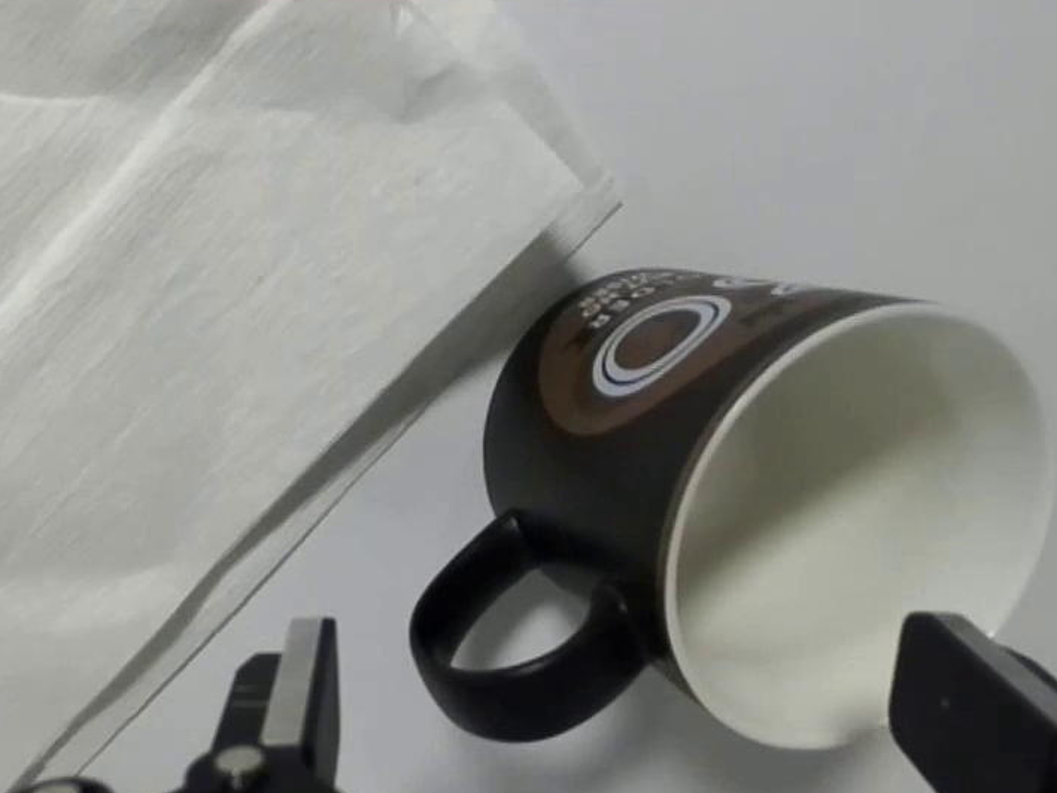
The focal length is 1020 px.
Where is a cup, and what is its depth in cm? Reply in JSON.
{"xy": [765, 438], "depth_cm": 25.5}
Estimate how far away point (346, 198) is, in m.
0.222
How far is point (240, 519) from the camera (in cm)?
24.3
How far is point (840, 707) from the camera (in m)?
0.213
